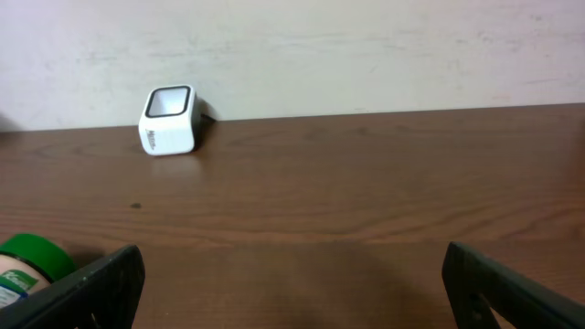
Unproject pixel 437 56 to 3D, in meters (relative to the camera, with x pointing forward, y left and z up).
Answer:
(0.538, -0.270, 0.196)

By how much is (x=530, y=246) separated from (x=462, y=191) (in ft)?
0.312

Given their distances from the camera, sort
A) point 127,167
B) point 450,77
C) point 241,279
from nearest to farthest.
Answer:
point 241,279 < point 127,167 < point 450,77

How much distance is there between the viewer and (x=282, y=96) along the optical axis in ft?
1.947

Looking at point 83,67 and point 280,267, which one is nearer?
point 280,267

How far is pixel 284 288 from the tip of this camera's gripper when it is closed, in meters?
0.198

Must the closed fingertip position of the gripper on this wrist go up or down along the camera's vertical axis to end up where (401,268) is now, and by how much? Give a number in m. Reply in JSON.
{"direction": "down", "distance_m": 0.066}

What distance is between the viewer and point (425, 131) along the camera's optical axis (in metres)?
0.516

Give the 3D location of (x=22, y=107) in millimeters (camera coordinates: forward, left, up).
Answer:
(634, 578, 120)

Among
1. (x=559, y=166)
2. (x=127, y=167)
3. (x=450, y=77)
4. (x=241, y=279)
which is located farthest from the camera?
(x=450, y=77)

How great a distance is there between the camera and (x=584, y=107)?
543 mm

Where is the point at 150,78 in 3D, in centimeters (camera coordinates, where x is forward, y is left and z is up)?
(58.7, 27.7, 16.9)

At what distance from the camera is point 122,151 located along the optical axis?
0.551m

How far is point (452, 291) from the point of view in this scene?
0.090 metres

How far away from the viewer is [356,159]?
45.5 centimetres

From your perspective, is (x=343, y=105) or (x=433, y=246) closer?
(x=433, y=246)

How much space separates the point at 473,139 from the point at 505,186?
0.425ft

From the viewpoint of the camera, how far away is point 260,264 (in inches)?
11.85

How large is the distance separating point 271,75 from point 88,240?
0.400 m

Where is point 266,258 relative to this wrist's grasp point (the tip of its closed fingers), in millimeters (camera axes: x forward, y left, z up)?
(213, 24, -64)

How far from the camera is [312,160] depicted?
18.25 inches

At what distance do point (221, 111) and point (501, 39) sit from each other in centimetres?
53.6

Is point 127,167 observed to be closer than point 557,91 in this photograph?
Yes

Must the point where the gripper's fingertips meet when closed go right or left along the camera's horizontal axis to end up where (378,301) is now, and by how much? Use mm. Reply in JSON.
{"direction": "right", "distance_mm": 78}

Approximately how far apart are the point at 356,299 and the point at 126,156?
0.463 m

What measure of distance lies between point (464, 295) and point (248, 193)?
0.338m

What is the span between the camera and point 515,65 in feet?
1.773
